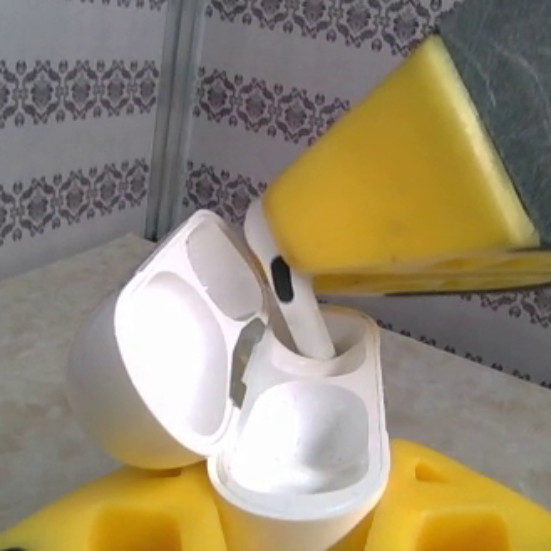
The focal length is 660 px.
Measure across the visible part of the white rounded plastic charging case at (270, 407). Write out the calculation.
True size ≈ 3.7 cm
Opposite edges: (108, 298), (384, 483)
Apparent size = √((384 − 108)² + (483 − 298)²) = 332 px
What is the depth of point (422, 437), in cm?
58.7
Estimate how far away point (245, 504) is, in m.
0.070
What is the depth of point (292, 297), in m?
0.107
